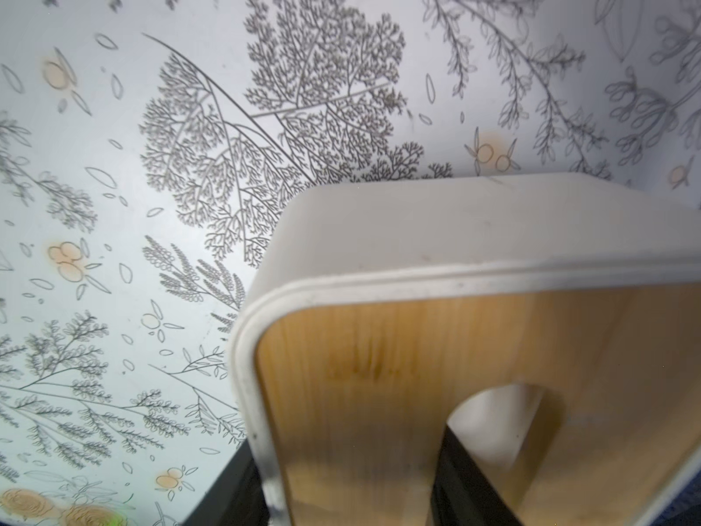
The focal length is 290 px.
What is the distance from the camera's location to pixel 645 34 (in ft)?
0.365

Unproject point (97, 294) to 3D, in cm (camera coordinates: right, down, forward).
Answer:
(-11.7, 1.4, 13.4)

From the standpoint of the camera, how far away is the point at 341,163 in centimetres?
12.1

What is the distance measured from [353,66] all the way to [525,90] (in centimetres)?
6.7

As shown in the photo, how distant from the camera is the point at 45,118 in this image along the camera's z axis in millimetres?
107

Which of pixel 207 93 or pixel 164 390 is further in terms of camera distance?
pixel 164 390

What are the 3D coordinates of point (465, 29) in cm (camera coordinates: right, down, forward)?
(4.1, -7.8, 10.7)

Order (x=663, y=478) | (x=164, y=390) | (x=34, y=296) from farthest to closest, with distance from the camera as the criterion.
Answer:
(x=164, y=390), (x=34, y=296), (x=663, y=478)

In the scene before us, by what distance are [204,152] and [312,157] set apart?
42 millimetres

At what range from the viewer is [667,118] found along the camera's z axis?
123 millimetres

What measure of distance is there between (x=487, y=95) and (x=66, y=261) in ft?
0.619

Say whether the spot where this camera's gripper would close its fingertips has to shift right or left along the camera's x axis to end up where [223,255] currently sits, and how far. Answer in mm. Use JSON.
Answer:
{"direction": "left", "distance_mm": 57}

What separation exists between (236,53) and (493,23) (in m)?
0.092

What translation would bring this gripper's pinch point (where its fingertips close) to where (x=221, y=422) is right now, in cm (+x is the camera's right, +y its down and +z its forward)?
(-7.5, 3.5, 7.5)

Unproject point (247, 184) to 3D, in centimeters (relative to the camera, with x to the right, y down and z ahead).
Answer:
(-4.3, -3.0, 12.1)

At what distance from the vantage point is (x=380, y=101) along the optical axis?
114mm

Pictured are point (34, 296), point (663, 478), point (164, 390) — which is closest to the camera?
point (663, 478)

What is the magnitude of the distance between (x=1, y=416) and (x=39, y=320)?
0.226 ft

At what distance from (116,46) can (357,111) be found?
0.283 ft

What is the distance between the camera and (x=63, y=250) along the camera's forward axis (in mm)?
126

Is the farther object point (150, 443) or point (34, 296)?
point (150, 443)

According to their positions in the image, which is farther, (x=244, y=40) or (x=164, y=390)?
(x=164, y=390)

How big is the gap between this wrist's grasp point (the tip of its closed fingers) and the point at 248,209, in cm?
9.0

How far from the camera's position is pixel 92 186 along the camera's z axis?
0.117 m

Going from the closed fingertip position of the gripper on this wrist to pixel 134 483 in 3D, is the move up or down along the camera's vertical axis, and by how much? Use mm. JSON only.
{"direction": "down", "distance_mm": 78}

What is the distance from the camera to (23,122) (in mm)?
107

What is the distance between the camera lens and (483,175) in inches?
5.00
